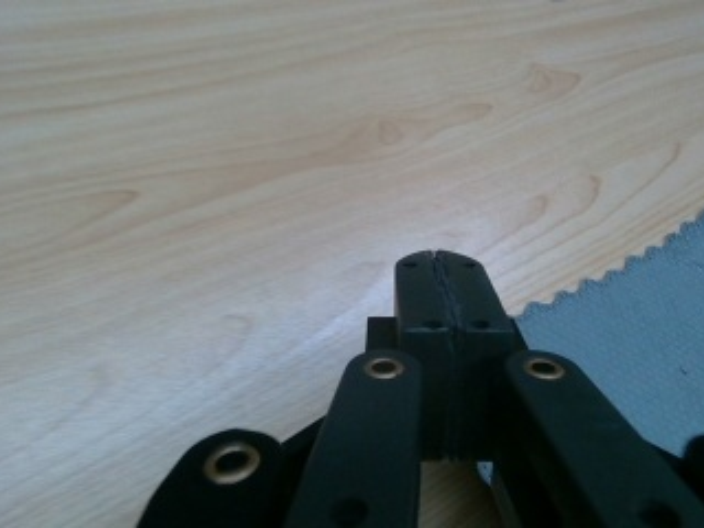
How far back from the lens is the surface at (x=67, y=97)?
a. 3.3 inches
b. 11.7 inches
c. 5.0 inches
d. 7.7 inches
d.

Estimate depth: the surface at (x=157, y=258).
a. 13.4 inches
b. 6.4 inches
b.

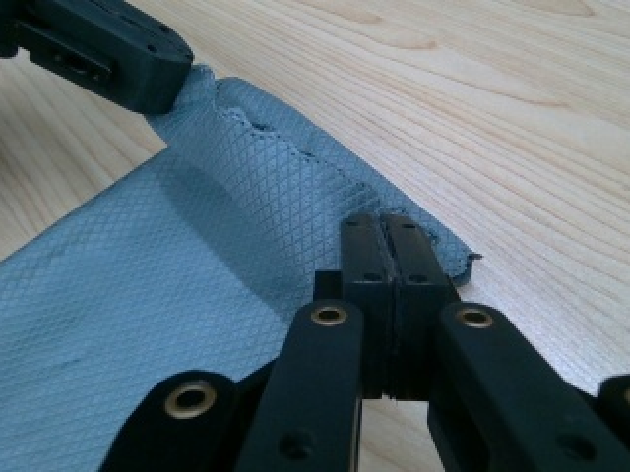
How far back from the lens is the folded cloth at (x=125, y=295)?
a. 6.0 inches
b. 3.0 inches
a.

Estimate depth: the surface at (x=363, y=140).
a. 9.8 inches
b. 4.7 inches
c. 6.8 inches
c.

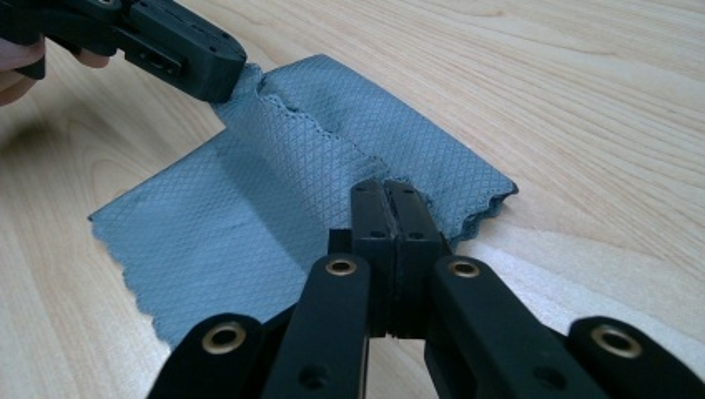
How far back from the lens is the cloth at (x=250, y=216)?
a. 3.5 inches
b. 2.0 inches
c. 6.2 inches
c.

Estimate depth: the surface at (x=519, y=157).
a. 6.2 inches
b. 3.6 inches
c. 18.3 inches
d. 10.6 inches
a.

